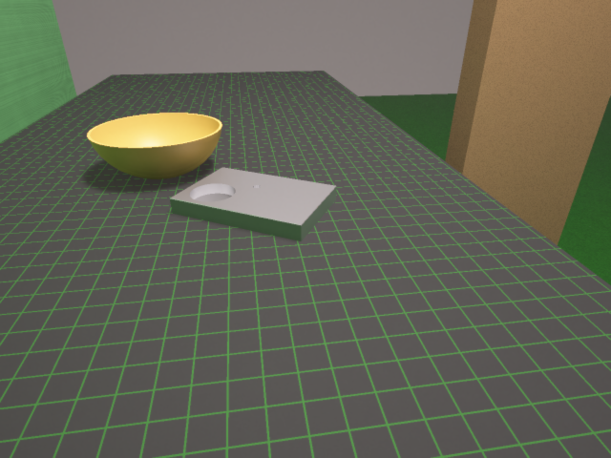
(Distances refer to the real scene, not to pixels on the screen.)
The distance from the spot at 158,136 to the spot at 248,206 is 26.2 cm.
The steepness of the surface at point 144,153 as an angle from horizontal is 76°.
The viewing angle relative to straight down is 61°.
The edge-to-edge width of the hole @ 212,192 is 4.8 cm.
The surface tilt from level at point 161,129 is 63°.
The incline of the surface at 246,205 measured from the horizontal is 0°.
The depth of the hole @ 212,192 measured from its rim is 1.2 cm.
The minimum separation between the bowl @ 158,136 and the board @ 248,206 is 2.6 cm.
